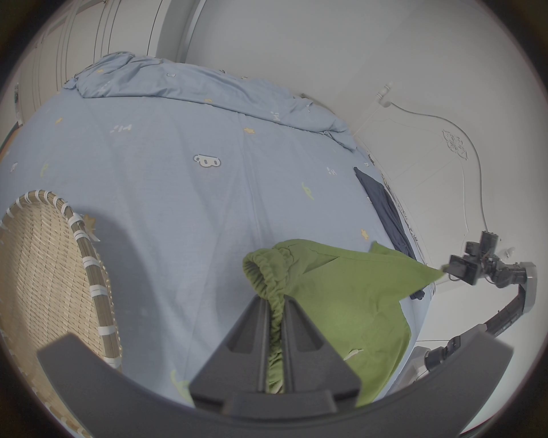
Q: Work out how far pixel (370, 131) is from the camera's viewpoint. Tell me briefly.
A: Pixel (370, 131) appears at a camera distance of 95.4 cm.
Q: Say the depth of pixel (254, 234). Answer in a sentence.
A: From the viewpoint of this photo, pixel (254, 234) is 23.2 cm away.
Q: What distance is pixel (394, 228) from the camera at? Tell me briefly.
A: Pixel (394, 228) sits 55.1 cm from the camera.
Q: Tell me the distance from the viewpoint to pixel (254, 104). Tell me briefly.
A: The distance from the camera to pixel (254, 104) is 44.3 cm.
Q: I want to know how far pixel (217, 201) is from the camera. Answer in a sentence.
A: In this image, the depth of pixel (217, 201) is roughly 22.9 cm.
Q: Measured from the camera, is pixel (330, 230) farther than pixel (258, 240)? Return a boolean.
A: True
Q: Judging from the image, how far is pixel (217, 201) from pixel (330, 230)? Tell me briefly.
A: The Euclidean distance from pixel (217, 201) to pixel (330, 230) measures 24.7 cm.
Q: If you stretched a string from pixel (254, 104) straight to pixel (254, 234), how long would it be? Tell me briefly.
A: The 3D distance between pixel (254, 104) and pixel (254, 234) comes to 47.9 cm.
